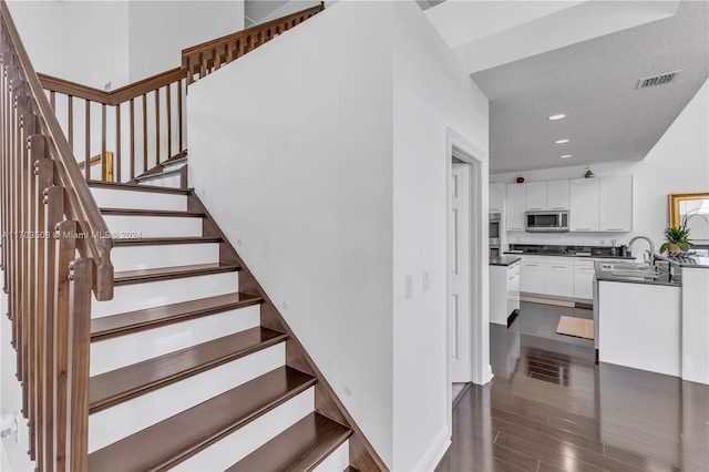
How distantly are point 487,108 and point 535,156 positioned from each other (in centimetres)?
326

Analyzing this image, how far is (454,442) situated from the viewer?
2.30 metres

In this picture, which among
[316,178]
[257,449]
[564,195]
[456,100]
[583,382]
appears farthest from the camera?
[564,195]

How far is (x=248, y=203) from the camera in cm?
246

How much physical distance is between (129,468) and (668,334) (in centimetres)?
445

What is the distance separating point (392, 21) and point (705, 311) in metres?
3.84

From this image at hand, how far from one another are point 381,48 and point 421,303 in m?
1.39

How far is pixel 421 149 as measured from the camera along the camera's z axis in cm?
196

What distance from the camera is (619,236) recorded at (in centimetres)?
645

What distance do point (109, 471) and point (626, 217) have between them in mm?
7708

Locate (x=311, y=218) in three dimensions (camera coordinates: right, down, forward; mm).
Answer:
(-256, -103, 2035)

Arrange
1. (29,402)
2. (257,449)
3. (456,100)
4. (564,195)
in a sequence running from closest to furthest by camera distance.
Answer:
(29,402) < (257,449) < (456,100) < (564,195)

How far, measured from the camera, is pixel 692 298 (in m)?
3.21

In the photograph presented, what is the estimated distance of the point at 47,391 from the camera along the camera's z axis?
1.12 metres

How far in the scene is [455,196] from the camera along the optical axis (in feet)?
10.2

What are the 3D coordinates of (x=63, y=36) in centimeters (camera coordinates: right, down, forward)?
(-391, -269, 457)

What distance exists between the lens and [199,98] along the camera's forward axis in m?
2.90

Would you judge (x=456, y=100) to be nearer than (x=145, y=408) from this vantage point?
No

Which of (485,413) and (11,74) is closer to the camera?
(11,74)

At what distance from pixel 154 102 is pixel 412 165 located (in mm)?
3550

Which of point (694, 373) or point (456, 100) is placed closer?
point (456, 100)

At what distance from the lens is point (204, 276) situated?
7.39ft

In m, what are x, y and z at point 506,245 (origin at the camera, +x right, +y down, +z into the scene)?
(3.43, 0.21, 7.65)
